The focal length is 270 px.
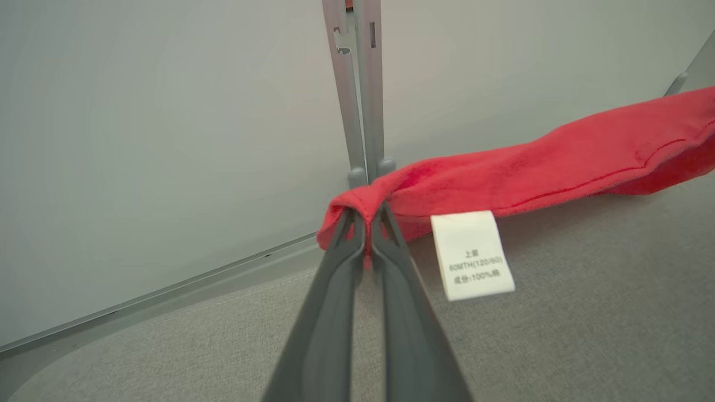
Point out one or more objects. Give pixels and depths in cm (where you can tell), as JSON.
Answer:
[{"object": "grey post", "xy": [363, 84], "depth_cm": 44.1}, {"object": "small white label", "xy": [472, 254]}, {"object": "garment", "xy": [558, 167]}]

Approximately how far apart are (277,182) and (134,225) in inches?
10.58

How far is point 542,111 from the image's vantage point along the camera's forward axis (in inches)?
23.62

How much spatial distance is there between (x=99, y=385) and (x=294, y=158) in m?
0.378

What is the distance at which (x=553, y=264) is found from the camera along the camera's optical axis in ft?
0.883

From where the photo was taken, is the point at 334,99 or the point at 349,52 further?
the point at 334,99

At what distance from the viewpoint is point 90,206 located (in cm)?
43.7

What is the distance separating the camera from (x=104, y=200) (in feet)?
1.437

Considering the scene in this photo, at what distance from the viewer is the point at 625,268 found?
0.845ft

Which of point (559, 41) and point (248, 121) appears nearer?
point (248, 121)

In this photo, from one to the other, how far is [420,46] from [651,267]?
15.53 inches

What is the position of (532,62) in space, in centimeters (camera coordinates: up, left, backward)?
(24.3, -33.0, -50.2)

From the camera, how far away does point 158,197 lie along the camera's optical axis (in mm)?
466

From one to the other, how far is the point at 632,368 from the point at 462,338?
12.8 cm

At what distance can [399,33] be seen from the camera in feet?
1.314

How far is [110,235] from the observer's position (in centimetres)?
48.7

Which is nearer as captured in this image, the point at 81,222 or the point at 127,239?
the point at 81,222

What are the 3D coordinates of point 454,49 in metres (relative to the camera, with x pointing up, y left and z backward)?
(0.233, -0.160, -0.441)
